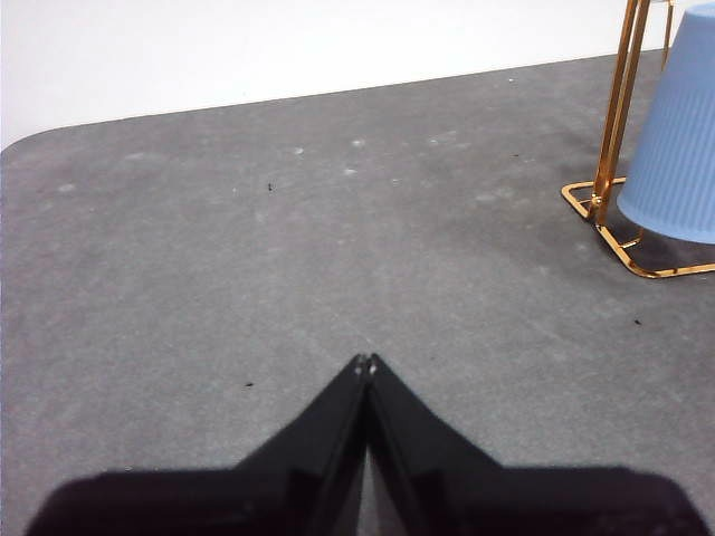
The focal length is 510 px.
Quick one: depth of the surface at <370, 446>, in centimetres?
11 centimetres

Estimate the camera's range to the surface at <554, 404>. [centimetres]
25 centimetres

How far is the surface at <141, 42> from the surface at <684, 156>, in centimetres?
63 centimetres

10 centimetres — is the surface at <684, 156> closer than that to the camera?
no

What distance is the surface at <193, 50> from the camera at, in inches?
26 inches

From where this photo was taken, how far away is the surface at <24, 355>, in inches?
12 inches

